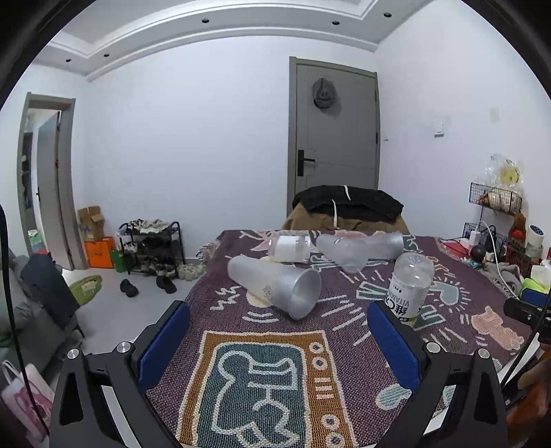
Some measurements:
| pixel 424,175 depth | 1.187 meters |
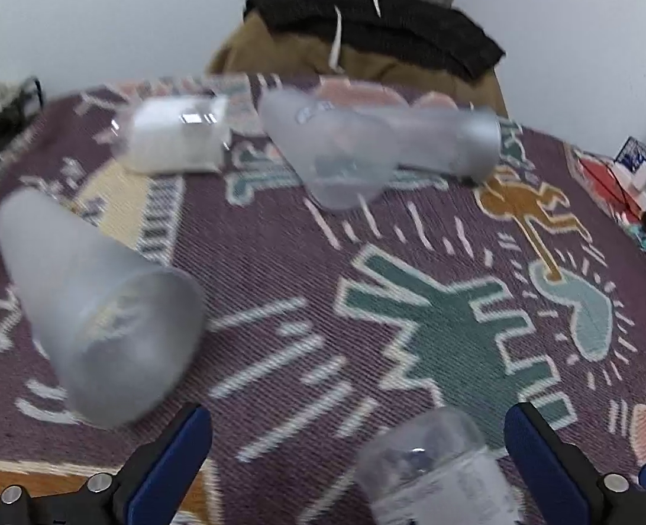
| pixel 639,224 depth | 0.393 meters |
